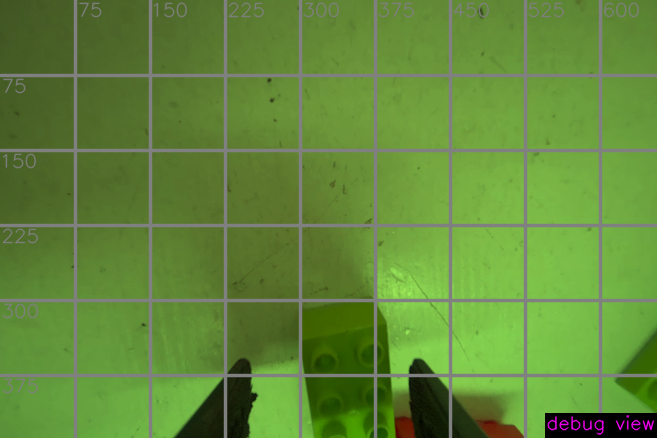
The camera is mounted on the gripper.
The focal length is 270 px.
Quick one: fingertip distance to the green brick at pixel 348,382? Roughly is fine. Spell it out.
One centimetre
